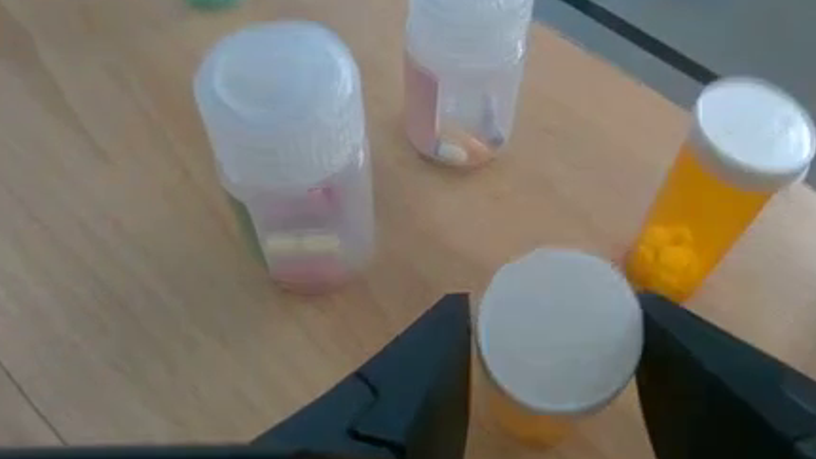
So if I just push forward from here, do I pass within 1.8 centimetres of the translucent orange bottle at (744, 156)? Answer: No
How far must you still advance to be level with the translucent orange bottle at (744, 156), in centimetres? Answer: 2.5 centimetres
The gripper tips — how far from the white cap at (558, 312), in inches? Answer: 0.6 inches
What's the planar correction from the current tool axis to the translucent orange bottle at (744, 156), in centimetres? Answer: 3.9 centimetres to the right, then 2.2 centimetres up
